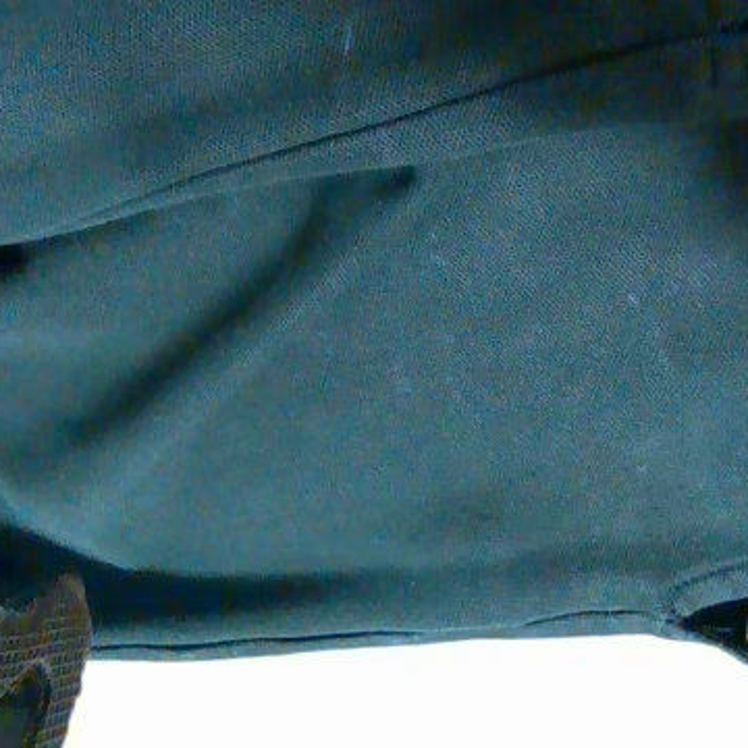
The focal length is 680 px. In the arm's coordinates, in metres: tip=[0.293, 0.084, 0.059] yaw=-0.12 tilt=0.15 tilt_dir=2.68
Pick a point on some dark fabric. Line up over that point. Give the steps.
Dark fabric: at (329, 318)
Spot straight below the gripper: (457, 409)
Error right in the picture: about -0.030 m
Error up in the picture: about 0.021 m
Picture right, in the arm's axes = (cos(yaw), sin(yaw)) = (cos(-0.12), sin(-0.12)) = (0.993, -0.120)
Picture up, in the arm's axes = (-sin(yaw), cos(yaw)) = (0.120, 0.993)
Move = error right * picture right + error up * picture up = -0.030 * (0.993, -0.120) + 0.021 * (0.120, 0.993) = (-0.027, 0.024) m
New position = tip + move = (0.293, 0.084) + (-0.027, 0.024) = (0.266, 0.108) m
Length of the move = sqrt((-0.027)^2 + 0.024^2) = 0.036 m
Lined up before moving (within 0.02 m)? 0.036 >= 0.02, so no
